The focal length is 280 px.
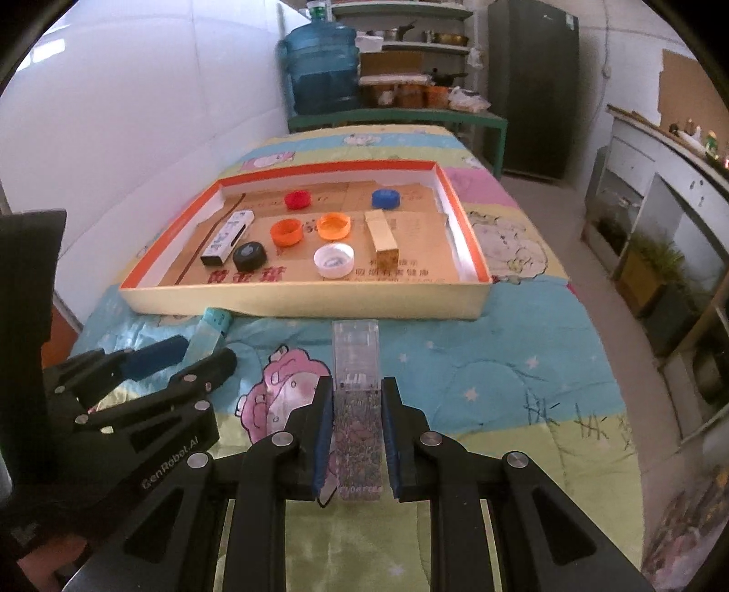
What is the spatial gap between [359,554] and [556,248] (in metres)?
1.430

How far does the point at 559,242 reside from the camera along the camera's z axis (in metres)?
1.114

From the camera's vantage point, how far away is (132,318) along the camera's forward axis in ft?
0.662

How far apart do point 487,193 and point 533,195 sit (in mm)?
1632

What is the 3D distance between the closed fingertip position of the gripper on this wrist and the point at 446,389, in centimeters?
5.1

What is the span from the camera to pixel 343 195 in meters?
0.309

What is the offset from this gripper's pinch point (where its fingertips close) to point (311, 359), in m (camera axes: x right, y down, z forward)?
(-0.030, -0.008, 0.036)

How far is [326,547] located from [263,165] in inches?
21.64

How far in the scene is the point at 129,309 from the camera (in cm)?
21.0

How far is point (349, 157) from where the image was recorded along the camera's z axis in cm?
42.5

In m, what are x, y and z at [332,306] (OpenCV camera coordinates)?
(-0.017, -0.004, 0.178)

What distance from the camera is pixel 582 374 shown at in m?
0.141

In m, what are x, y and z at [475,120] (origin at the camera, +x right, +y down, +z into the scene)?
(0.415, -0.684, 0.772)

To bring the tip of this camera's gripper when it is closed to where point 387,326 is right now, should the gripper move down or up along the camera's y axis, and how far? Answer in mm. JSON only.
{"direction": "up", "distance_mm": 27}

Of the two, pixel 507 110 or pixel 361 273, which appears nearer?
pixel 361 273

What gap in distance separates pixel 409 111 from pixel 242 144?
59.0cm

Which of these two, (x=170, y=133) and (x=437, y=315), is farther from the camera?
(x=170, y=133)

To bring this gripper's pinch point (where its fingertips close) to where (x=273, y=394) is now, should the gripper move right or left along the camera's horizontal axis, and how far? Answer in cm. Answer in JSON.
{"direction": "left", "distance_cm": 5.0}

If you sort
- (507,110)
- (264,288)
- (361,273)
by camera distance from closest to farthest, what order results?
(264,288) < (361,273) < (507,110)

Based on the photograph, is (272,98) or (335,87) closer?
(272,98)

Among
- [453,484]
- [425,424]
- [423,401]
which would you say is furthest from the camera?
[423,401]

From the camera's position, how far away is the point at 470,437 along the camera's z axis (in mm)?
127

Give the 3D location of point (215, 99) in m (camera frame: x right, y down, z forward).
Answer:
(-0.307, -0.453, 0.412)

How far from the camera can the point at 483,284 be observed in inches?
6.08

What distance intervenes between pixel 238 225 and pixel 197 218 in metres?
0.093

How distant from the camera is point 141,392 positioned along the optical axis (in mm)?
153

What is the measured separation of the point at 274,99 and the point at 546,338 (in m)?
0.981
